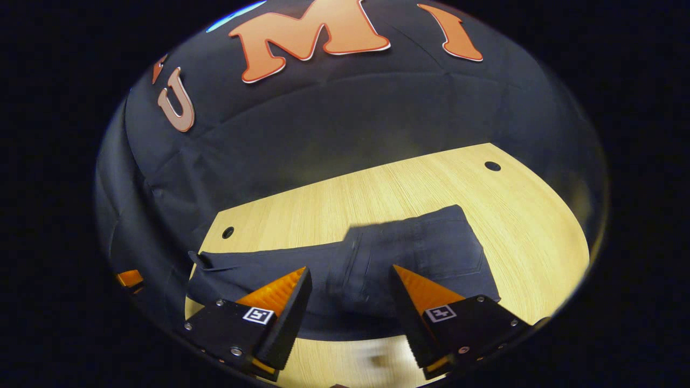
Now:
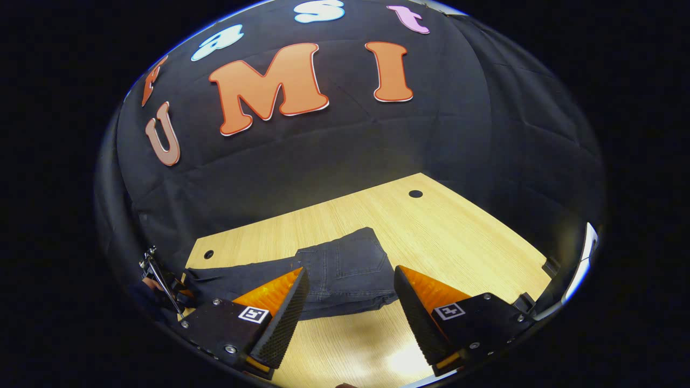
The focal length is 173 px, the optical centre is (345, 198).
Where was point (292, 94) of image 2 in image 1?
[340, 33]
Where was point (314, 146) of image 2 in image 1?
[371, 92]
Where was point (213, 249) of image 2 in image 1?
[234, 225]
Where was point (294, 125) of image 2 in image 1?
[342, 66]
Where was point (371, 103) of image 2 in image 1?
[440, 54]
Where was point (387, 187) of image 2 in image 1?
[457, 154]
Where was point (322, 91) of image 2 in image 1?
[380, 33]
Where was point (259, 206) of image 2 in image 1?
[295, 171]
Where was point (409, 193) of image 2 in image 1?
[485, 164]
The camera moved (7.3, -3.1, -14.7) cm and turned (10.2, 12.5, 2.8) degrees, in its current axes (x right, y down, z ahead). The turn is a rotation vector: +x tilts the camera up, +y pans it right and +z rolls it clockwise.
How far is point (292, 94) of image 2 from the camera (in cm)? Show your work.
In image 1: (340, 33)
Lens distortion: too large to triangulate
Estimated depth ≈ 41.1 cm
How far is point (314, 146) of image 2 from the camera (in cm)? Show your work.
In image 1: (371, 92)
Lens distortion: too large to triangulate
Estimated depth ≈ 54.5 cm
